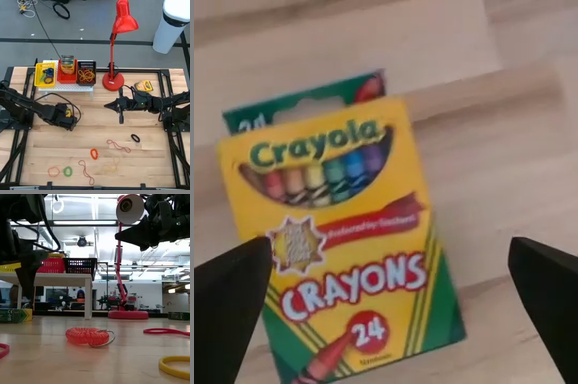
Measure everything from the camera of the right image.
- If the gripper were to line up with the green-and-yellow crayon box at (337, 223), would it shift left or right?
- left
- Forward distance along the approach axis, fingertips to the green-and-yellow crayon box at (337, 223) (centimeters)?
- roughly 1.4 cm
